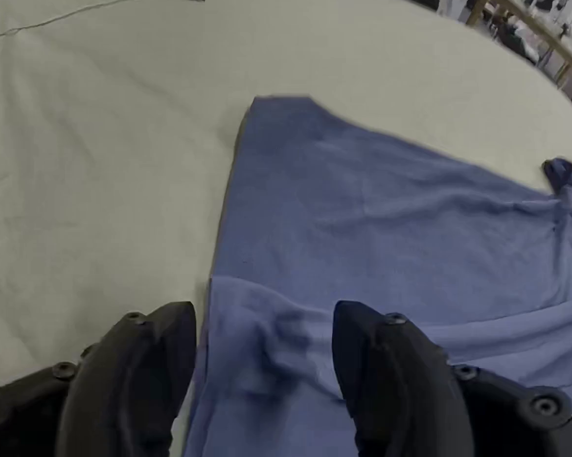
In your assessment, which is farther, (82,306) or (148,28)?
(148,28)

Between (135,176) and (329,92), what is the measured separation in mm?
198

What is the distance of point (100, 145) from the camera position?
0.169 metres

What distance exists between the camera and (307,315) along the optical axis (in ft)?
0.529

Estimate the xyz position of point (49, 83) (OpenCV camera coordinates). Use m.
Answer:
(-0.227, -0.130, 0.175)

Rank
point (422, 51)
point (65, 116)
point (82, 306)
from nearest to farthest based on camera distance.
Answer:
1. point (82, 306)
2. point (65, 116)
3. point (422, 51)

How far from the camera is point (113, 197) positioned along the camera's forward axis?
0.159m

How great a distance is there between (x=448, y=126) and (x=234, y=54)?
26.1 centimetres

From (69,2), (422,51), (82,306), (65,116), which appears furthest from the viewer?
(422,51)

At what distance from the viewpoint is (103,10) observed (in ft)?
0.784

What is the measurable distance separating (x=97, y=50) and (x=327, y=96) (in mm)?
252

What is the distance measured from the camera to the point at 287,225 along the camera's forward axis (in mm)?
182

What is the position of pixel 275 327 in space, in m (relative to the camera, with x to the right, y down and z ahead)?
(-0.005, 0.058, 0.156)

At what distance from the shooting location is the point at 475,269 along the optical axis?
0.684ft

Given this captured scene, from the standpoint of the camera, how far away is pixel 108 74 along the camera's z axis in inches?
7.72

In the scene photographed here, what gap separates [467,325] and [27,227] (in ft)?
1.068

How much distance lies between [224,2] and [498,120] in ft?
1.512

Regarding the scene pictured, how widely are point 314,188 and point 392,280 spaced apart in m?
0.086

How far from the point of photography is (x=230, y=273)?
0.527 ft

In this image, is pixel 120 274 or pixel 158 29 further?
pixel 158 29

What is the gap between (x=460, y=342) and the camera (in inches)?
7.01

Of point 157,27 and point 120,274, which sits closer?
point 120,274

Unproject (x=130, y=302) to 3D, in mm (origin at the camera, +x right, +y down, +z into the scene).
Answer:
(-86, 45, 140)
